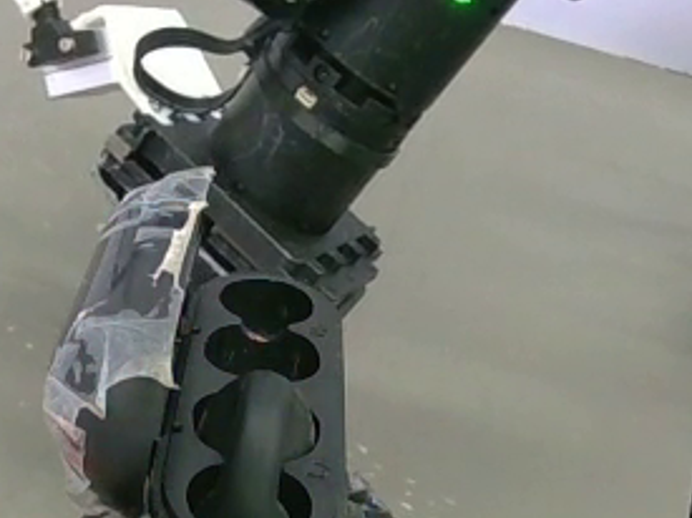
Tell me the distance between the spot at (250, 428) and pixel (270, 54). Round it. Just about 0.24 m.
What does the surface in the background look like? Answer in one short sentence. It is a plain, smooth grey surface.
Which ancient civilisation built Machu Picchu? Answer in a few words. The Inca civilisation
Depth of the spot at (250, 428) from the viewer? Round it. The spot at (250, 428) sits about 0.12 m away.
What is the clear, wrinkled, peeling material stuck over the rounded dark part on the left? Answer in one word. Tape
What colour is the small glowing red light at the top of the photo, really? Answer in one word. Green
